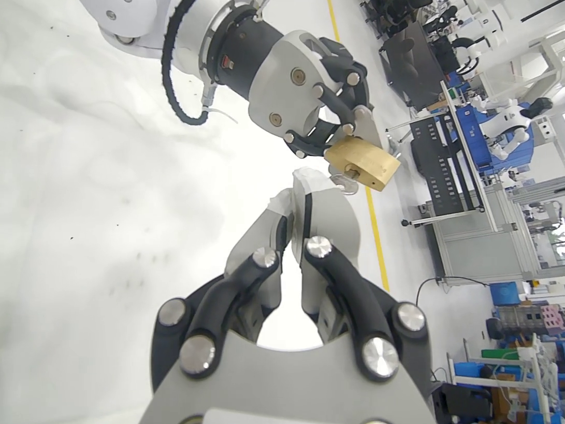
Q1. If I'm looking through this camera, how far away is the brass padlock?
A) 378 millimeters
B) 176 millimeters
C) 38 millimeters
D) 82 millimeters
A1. B

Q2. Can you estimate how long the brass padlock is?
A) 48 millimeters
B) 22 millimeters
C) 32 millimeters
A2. A

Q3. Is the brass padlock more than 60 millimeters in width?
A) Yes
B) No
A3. B

